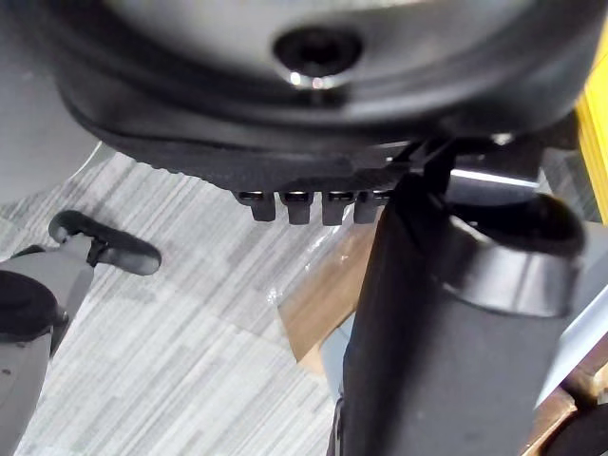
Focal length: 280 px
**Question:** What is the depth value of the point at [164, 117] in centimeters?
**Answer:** 5.1

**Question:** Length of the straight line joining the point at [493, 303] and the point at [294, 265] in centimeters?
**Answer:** 71.8

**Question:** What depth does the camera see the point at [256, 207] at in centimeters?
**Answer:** 12.7

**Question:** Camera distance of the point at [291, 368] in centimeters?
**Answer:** 92.9

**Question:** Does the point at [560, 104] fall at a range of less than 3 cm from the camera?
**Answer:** no

